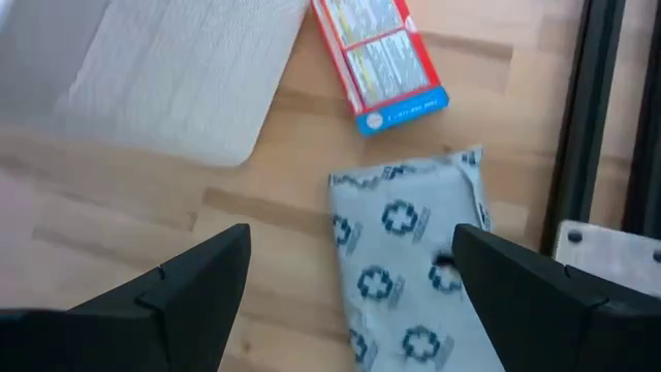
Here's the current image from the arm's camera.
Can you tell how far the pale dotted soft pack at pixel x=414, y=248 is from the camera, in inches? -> Maybe 9.1 in.
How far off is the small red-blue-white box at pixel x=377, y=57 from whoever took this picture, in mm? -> Depth: 277 mm.
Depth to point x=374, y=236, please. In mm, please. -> I'd say 240 mm.
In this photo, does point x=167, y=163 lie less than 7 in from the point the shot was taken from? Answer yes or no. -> no
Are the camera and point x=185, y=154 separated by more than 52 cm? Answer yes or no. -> no
